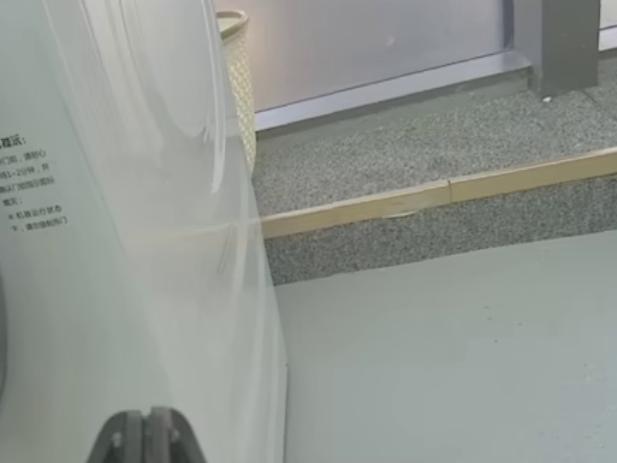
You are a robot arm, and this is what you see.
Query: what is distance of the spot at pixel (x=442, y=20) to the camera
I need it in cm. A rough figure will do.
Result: Roughly 114 cm
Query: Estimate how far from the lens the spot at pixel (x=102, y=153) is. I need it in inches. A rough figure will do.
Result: Roughly 12 in
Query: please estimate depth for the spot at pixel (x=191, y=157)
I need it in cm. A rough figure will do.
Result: Roughly 47 cm
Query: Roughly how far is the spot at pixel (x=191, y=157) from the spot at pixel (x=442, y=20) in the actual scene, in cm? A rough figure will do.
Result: Roughly 77 cm
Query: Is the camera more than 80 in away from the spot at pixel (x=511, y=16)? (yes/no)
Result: No
